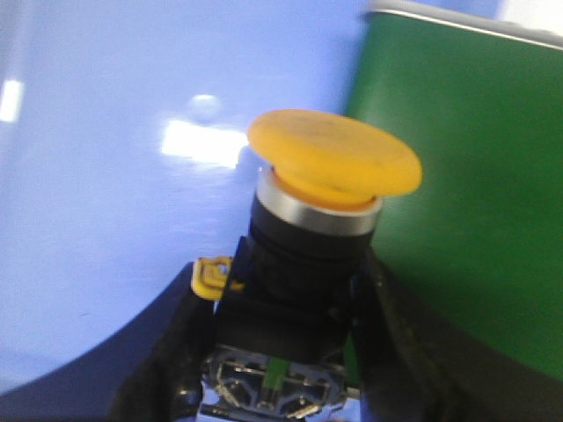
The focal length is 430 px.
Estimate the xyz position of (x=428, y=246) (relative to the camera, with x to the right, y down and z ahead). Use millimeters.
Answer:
(60, 23, 178)

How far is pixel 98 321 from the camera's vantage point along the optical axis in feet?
0.808

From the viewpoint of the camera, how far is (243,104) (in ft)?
0.773

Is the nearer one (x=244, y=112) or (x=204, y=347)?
(x=204, y=347)

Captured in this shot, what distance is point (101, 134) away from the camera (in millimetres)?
237

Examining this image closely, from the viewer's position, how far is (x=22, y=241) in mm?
242

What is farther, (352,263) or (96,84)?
(96,84)

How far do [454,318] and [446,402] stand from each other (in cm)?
12.3

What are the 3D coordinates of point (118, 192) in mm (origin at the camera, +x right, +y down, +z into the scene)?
(-91, 1, 240)

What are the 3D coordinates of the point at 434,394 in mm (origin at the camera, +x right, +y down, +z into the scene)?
(24, 33, 70)

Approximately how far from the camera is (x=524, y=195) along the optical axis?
0.578ft

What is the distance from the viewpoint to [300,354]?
0.105 metres

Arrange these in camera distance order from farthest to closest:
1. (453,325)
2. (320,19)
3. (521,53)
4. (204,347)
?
(320,19) > (521,53) > (204,347) > (453,325)

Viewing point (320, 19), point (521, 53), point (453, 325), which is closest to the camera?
point (453, 325)

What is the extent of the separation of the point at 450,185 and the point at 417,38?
0.060 m

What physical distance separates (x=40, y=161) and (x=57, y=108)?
0.100 feet

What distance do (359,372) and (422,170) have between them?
0.303ft

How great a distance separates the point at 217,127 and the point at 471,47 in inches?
5.11

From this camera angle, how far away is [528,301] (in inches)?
7.05

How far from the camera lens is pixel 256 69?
0.234 meters

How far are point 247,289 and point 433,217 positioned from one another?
102mm

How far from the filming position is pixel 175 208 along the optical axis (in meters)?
0.240
